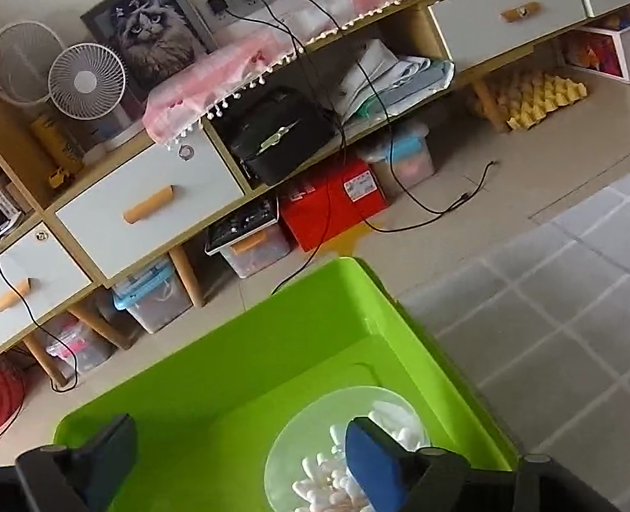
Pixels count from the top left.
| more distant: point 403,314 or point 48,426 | Point 48,426 |
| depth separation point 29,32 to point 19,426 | 0.143 meters |
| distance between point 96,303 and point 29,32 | 0.696 meters |
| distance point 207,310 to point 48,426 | 0.496 meters |
